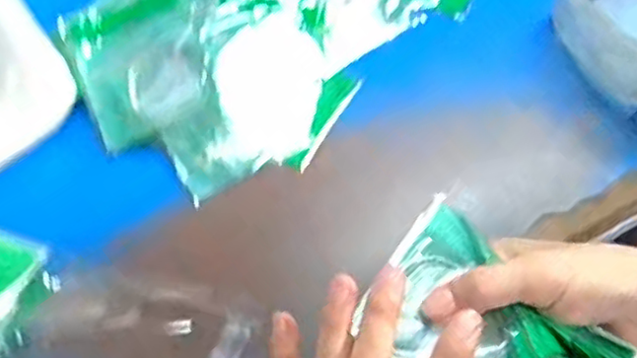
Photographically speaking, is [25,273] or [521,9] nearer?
[25,273]

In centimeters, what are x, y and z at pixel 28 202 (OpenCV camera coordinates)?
(-22.2, 1.8, 52.8)

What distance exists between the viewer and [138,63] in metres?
0.57

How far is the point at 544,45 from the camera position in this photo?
56.6cm

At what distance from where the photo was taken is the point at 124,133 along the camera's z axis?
54.9 cm

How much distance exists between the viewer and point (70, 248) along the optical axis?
51.1 cm

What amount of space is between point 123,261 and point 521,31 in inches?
15.21

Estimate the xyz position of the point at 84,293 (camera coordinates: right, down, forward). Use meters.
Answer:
(-0.168, 0.083, 0.494)

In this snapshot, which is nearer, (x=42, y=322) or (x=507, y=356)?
(x=507, y=356)

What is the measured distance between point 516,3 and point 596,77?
0.353 ft

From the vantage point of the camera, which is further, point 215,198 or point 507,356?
point 215,198

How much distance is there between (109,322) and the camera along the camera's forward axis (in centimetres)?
48.6

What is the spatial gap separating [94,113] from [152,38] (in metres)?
0.08

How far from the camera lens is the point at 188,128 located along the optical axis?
0.54m

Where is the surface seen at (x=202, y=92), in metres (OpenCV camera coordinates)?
(-0.094, -0.071, 0.550)

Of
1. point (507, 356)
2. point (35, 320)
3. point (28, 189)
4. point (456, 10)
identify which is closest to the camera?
point (507, 356)

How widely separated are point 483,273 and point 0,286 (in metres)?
0.34

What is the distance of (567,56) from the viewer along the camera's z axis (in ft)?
1.82

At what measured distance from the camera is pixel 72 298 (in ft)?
1.61

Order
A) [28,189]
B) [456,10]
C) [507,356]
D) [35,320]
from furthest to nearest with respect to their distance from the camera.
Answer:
[456,10] > [28,189] > [35,320] > [507,356]

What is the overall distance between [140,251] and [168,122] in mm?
107

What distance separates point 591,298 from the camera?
0.32 meters

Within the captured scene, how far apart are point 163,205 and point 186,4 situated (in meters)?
0.18
